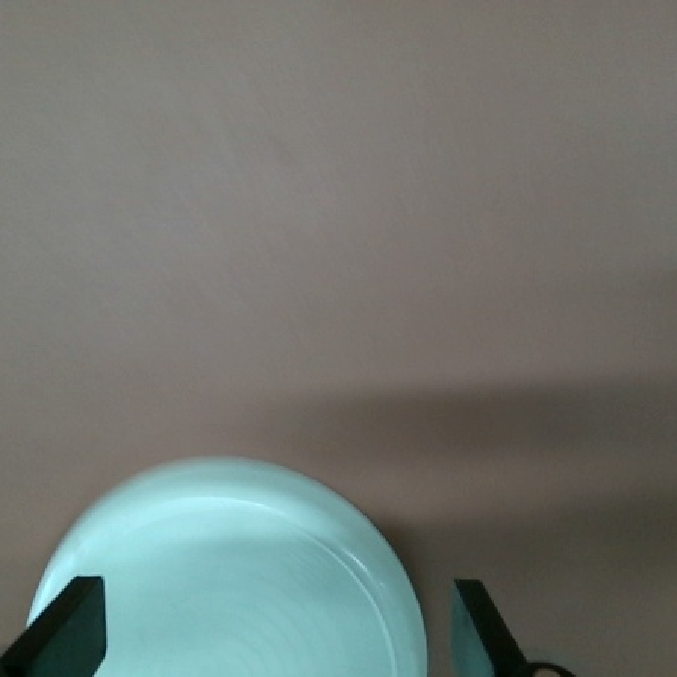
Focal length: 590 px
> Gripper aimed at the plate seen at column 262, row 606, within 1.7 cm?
No
